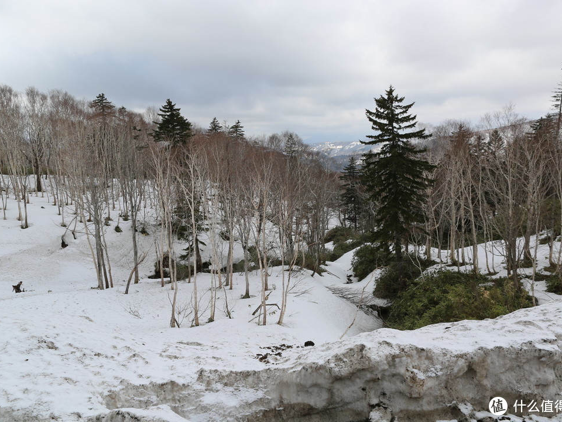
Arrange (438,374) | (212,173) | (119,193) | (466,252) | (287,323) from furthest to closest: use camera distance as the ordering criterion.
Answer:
(119,193) > (466,252) > (212,173) > (287,323) > (438,374)

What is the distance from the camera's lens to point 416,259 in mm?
20094

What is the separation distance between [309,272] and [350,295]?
3.58 meters

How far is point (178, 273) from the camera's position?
22877 millimetres

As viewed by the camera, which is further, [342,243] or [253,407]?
[342,243]

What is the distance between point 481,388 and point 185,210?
20.4 m

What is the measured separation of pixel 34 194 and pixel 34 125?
8089mm

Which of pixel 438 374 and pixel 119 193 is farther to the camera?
pixel 119 193

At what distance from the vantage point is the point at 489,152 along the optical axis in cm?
1832

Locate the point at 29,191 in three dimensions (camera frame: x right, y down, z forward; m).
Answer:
(-28.48, -2.15, 33.83)

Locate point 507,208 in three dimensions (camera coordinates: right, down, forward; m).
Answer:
(8.83, -0.10, 12.19)

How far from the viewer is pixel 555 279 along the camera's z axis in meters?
14.5

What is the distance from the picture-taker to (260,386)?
4.56 meters

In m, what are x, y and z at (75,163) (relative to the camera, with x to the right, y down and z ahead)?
(-13.27, -3.04, 19.35)

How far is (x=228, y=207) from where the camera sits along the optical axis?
57.3ft

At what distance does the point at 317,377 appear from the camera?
4.35m

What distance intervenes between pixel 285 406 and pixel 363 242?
86.7 ft

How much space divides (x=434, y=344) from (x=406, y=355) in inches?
21.1

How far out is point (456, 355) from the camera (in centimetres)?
414

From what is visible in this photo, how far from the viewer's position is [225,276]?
21.1 m

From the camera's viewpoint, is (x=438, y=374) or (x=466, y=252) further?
(x=466, y=252)

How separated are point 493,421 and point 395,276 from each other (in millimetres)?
15535

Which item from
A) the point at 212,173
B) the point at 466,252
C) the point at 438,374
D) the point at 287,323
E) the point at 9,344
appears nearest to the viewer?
the point at 438,374
